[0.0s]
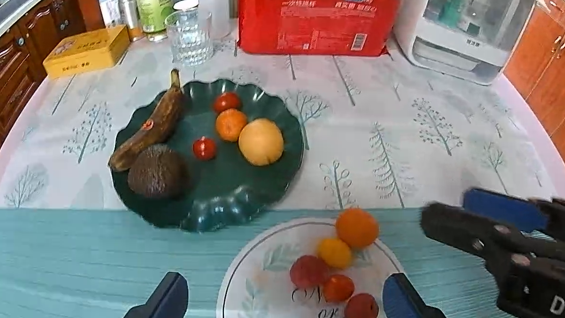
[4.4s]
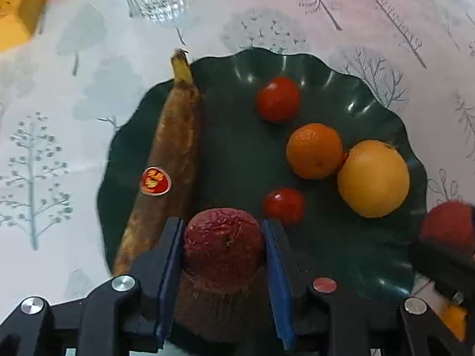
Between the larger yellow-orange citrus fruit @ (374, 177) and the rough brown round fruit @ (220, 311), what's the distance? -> 12.2 centimetres
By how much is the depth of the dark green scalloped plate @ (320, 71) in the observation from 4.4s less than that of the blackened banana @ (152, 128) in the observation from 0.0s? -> 9.4 centimetres
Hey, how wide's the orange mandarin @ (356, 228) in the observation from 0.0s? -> 4.5 centimetres
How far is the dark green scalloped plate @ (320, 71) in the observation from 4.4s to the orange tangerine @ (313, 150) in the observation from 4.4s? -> 8.4 centimetres
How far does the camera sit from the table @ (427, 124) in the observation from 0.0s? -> 42.6 centimetres
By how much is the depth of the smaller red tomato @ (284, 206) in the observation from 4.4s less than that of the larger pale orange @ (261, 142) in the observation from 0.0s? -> 13.4 centimetres
